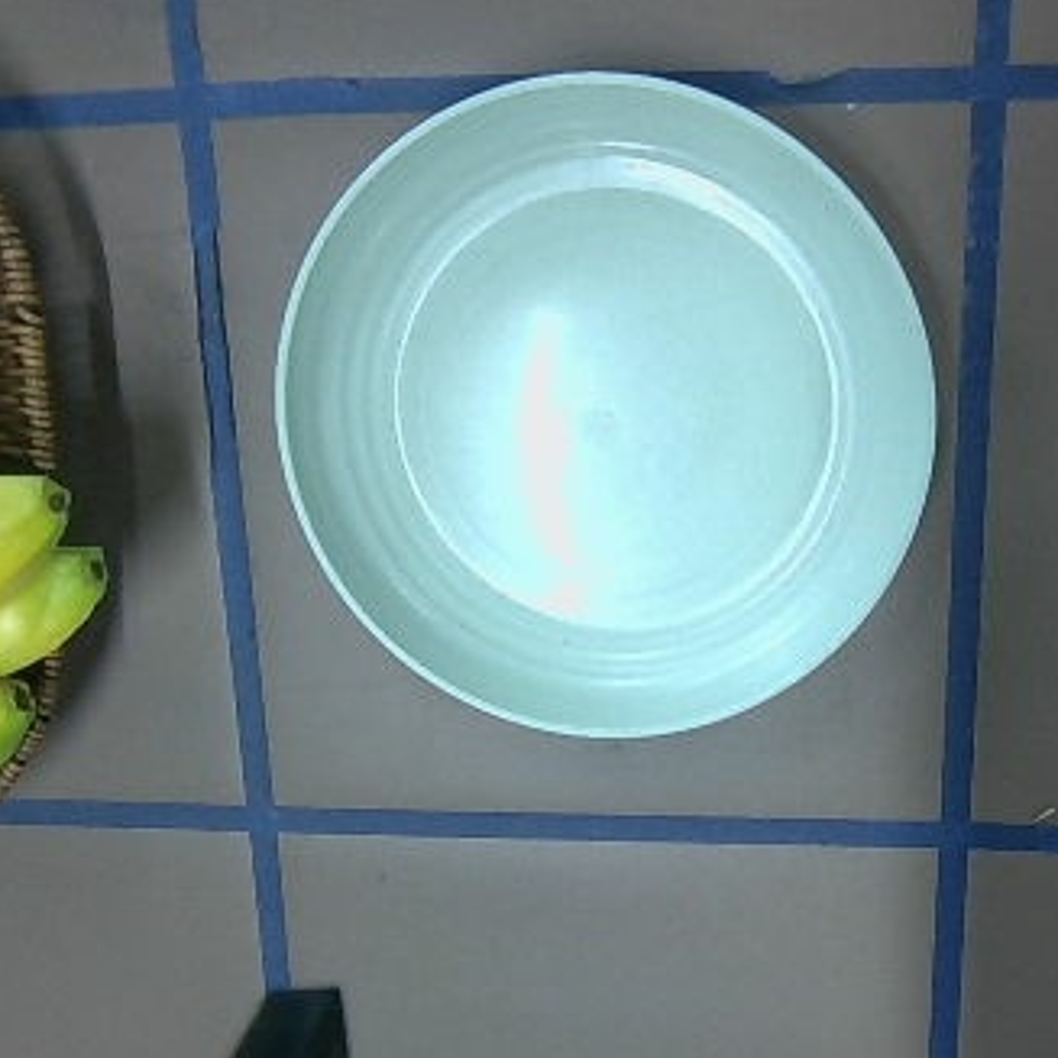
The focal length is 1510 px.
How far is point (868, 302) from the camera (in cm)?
44.2
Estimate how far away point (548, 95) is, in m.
0.428
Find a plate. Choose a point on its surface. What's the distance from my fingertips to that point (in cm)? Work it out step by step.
Where the fingertips would meet: at (802, 1012), depth ~ 15.9 cm
Plate: at (606, 360), depth ~ 46.5 cm
Forward = object depth - fingertip depth = 46.5 - 15.9 = 30.6 cm
Right of the fingertips ~ -3.8 cm
Down from the fingertips ~ -12.6 cm
Total distance = sqrt(forward**2 + right**2 + down**2) = sqrt(30.6**2 + (-3.8)**2 + (-12.6)**2) = 33.3 cm
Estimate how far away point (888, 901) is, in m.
0.516
